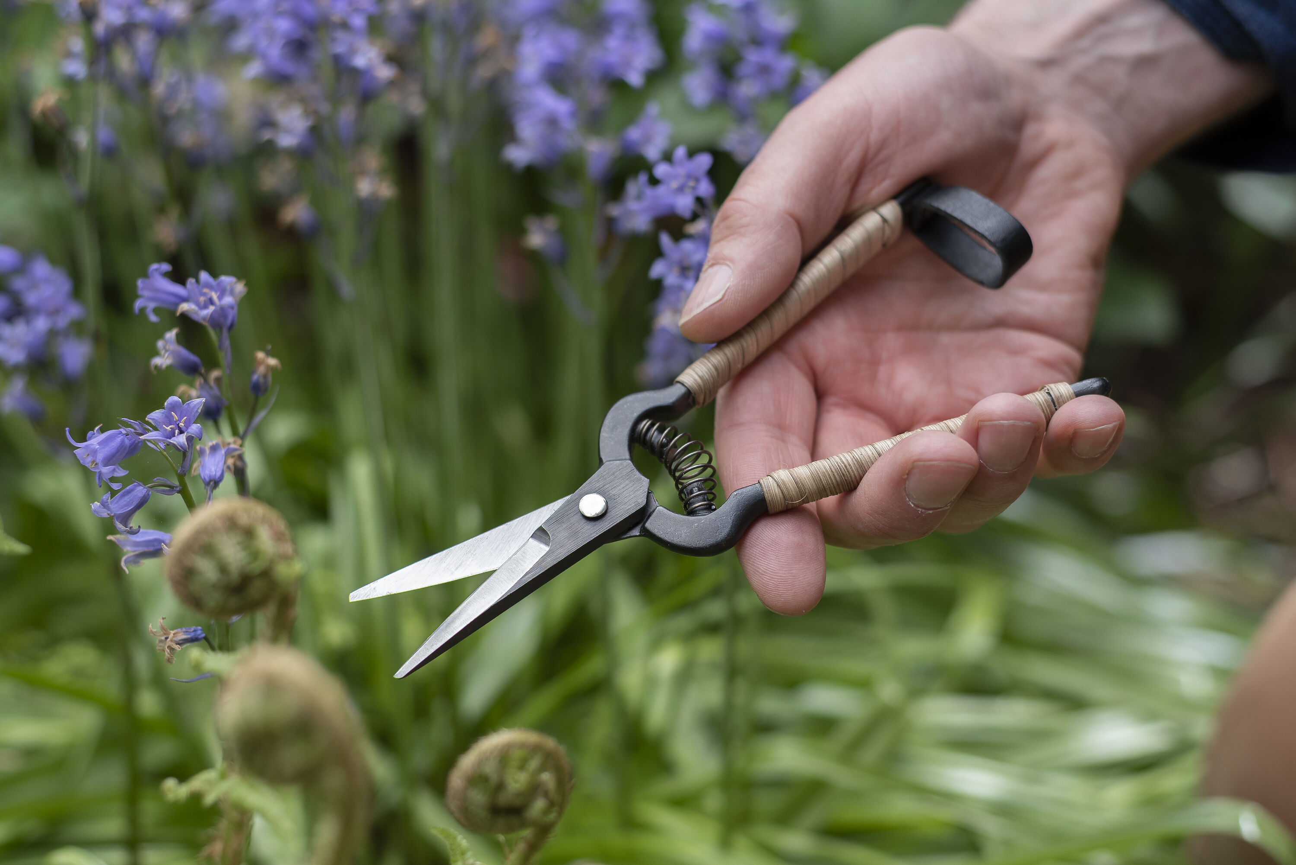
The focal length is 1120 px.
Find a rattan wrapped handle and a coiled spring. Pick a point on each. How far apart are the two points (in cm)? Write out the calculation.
Rattan wrapped handle: at (870, 454), depth ≈ 25.6 cm
Coiled spring: at (682, 463), depth ≈ 26.2 cm
Difference across the image ≈ 4.3 cm
Depth difference = 26.2 - 25.6 = 0.6 cm
Total distance = sqrt(difference across the image^2 + depth difference^2) = sqrt(4.3^2 + 0.6^2) = 4.3 cm
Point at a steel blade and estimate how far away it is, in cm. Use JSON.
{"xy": [463, 557], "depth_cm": 24.9}
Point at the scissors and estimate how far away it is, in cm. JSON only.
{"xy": [688, 459], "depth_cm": 26.4}
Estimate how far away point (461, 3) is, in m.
0.35
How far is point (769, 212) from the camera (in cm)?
27.7
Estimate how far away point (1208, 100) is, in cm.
38.8
